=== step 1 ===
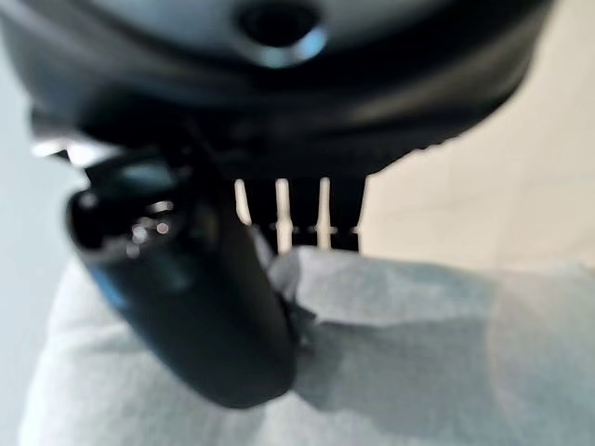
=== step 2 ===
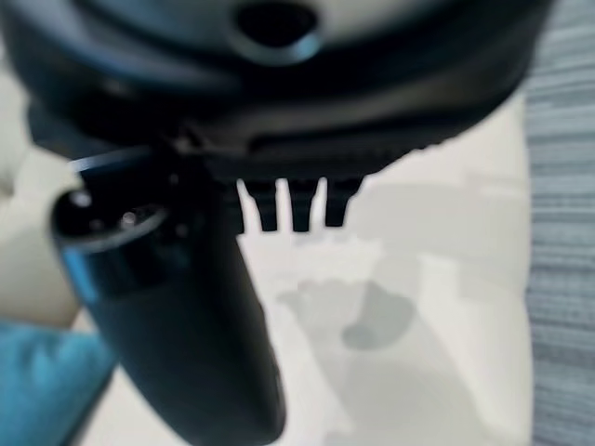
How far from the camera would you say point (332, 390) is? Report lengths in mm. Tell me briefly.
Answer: Point (332, 390) is at a depth of 231 mm.
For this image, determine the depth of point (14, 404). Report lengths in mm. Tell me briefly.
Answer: Measured from the camera, point (14, 404) is 283 mm away.
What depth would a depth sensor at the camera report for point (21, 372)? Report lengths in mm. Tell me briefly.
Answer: From the lens, point (21, 372) is about 298 mm away.
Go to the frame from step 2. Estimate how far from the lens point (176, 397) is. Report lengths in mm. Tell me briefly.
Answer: Point (176, 397) is at a depth of 74 mm.
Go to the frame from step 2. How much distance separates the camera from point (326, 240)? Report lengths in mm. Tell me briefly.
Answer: Along the camera's viewing axis, point (326, 240) is 288 mm out.
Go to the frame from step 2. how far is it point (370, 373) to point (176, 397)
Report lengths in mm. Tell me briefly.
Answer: The straight-line distance between point (370, 373) and point (176, 397) is 188 mm.
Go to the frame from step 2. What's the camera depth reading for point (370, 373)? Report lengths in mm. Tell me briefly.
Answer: The depth of point (370, 373) is 223 mm.
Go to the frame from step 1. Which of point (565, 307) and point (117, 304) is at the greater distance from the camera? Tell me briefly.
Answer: Given point (565, 307) and point (117, 304), the farther one from the lens is point (565, 307).
